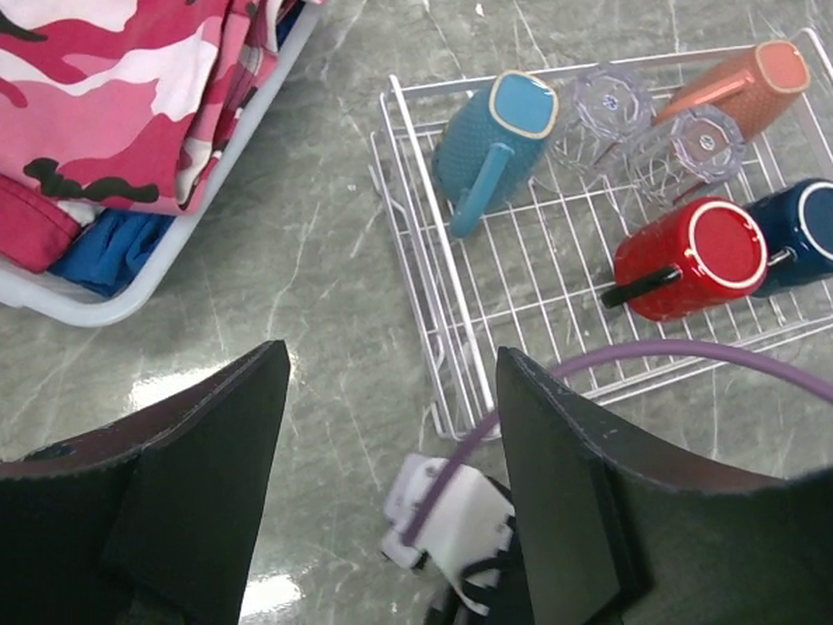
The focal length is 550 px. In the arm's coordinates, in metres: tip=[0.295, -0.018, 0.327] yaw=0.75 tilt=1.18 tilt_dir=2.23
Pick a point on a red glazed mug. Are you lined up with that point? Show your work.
Red glazed mug: pixel (689, 254)
Spot straight below the gripper: (324, 422)
Gap right in the image: about 0.253 m
Gap up in the image: about 0.119 m
Image right, in the arm's axes = (cos(yaw), sin(yaw)) = (cos(0.75), sin(0.75)) = (0.732, 0.682)
Image up, in the arm's axes = (-sin(yaw), cos(yaw)) = (-0.682, 0.732)
Move = gap right * image right + gap up * image up = 0.253 * (0.732, 0.682) + 0.119 * (-0.682, 0.732) = (0.104, 0.260) m
Target = tip + move = (0.295, -0.018) + (0.104, 0.260) = (0.399, 0.242) m
Length of the move = sqrt(0.104^2 + 0.260^2) = 0.280 m
Lined up (within 0.02 m)? 0.280 >= 0.02, so no
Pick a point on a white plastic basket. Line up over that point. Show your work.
White plastic basket: pixel (51, 296)
Spot straight below the gripper: (324, 422)
Gap right in the image: about -0.173 m
Gap up in the image: about 0.064 m
Image right, in the arm's axes = (cos(yaw), sin(yaw)) = (cos(0.75), sin(0.75)) = (0.732, 0.682)
Image up, in the arm's axes = (-sin(yaw), cos(yaw)) = (-0.682, 0.732)
Move = gap right * image right + gap up * image up = -0.173 * (0.732, 0.682) + 0.064 * (-0.682, 0.732) = (-0.170, -0.071) m
Target = tip + move = (0.295, -0.018) + (-0.170, -0.071) = (0.125, -0.089) m
Length of the move = sqrt((-0.170)^2 + (-0.071)^2) = 0.184 m
Lined up already (within 0.02 m)? 0.184 >= 0.02, so no
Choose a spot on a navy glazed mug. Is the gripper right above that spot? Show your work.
Navy glazed mug: pixel (807, 234)
Spot straight below the gripper: (324, 422)
Gap right in the image: about 0.366 m
Gap up in the image: about 0.146 m
Image right, in the arm's axes = (cos(yaw), sin(yaw)) = (cos(0.75), sin(0.75)) = (0.732, 0.682)
Image up, in the arm's axes = (-sin(yaw), cos(yaw)) = (-0.682, 0.732)
Move = gap right * image right + gap up * image up = 0.366 * (0.732, 0.682) + 0.146 * (-0.682, 0.732) = (0.168, 0.356) m
Target = tip + move = (0.295, -0.018) + (0.168, 0.356) = (0.463, 0.338) m
Length of the move = sqrt(0.168^2 + 0.356^2) = 0.394 m
Lined up (within 0.02 m)? 0.394 >= 0.02, so no
